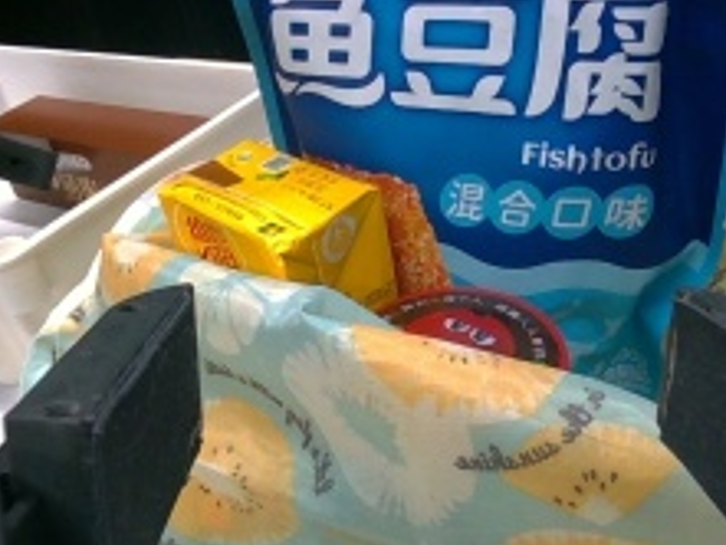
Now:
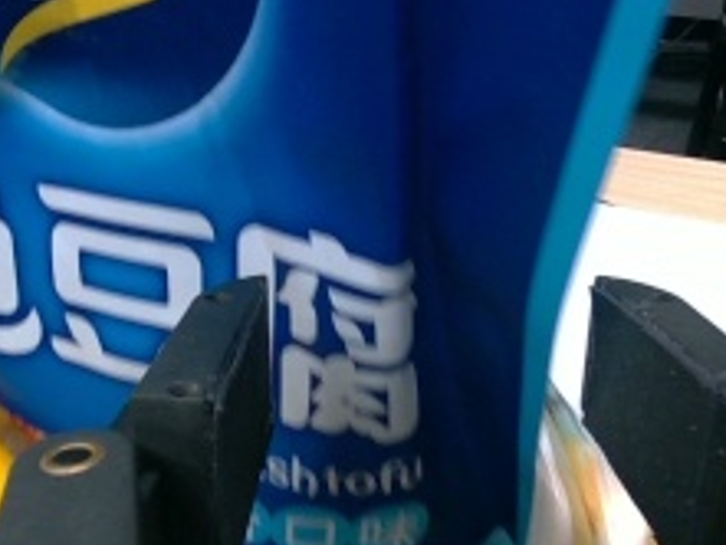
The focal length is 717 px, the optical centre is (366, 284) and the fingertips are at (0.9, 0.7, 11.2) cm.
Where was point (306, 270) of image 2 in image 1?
[596, 1]
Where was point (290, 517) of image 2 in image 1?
[560, 198]
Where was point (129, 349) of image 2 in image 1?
[454, 88]
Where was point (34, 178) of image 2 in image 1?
out of view
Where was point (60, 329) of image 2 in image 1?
[399, 84]
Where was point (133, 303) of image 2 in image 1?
[461, 52]
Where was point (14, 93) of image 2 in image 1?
out of view
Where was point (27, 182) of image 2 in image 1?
out of view
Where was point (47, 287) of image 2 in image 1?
[395, 53]
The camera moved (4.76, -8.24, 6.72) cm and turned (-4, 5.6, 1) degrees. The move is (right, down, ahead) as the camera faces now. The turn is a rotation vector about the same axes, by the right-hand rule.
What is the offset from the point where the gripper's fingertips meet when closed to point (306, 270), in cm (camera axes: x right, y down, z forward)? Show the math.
Match in image 1: (596, 1)
Lens distortion: small
With the camera's turn undone = (596, 1) rotated by (4, -5.6, -1) degrees = (521, -54)
Parallax in y = -54 − 270 = -324 px
Pixels from centre = -54 − 284 = -338 px
Depth = (focal length × move down − pixels from centre × move ahead) / parallax = (717 × (-8.24) − (-338) × 6.72) / (-324) = (-5908.08 − (-2271.36)) / (-324) = -3636.72 / (-324) = 11.2 cm
Right of the camera = (x − centre x) × depth / focal length = (306 − 366) × 11.2 / 717 = -0.9 cm
Down from the camera = (y − centre y) × depth / focal length = (270 − 284) × 11.2 / 717 = -0.2 cm
Offset = (right, down, depth) − fingertips = (-0.9, -0.2, 11.2) − (0.9, 0.7, 11.2) = (-1.8, -0.9, 0.0) cm
Between the fingers? yes
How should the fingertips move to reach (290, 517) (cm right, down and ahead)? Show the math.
Match in image 1: (560, 198)
Lens distortion: small
With the camera's turn undone = (560, 198) rotated by (4, -5.6, -1) degrees = (486, 146)
Parallax in y = 146 − 517 = -371 px
Pixels from centre = 146 − 284 = -138 px
Depth = (focal length × move down − pixels from centre × move ahead) / parallax = (717 × (-8.24) − (-138) × 6.72) / (-371) = (-5908.08 − (-927.36)) / (-371) = -4980.72 / (-371) = 13.4 cm
Right of the camera = (x − centre x) × depth / focal length = (290 − 366) × 13.4 / 717 = -1.4 cm
Down from the camera = (y − centre y) × depth / focal length = (517 − 284) × 13.4 / 717 = 4.4 cm
Offset = (right, down, depth) − fingertips = (-1.4, 4.4, 13.4) − (0.9, 0.7, 11.2) = (-2.3, 3.7, 2.2) cm
Between the fingers? no
